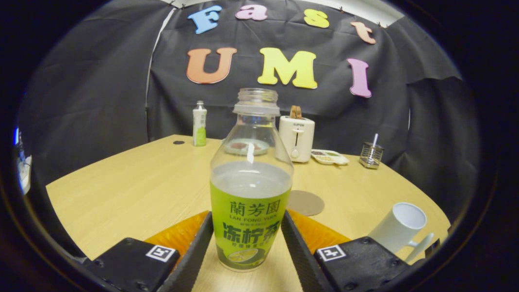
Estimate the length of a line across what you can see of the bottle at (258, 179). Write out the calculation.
Real span ≈ 5.4 cm
Opposite edges: (210, 179), (291, 179)
Apparent span = 291 - 210 = 81 px
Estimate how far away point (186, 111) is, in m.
0.80
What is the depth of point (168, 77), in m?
0.74
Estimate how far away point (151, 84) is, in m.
0.74
